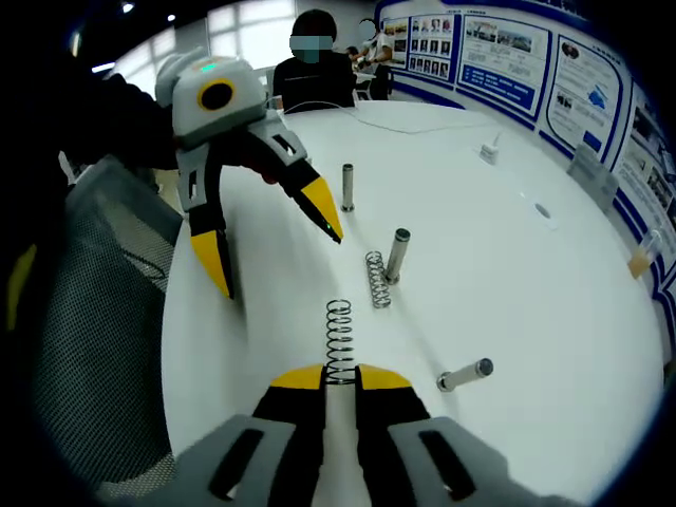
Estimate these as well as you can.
The depth of the spot at pixel (369, 302) is 187 millimeters.
Measured from the camera, the spot at pixel (464, 248) is 224 millimeters away.
The segment joining the spot at pixel (248, 377) and the spot at pixel (237, 270) has a length of 107 millimeters.
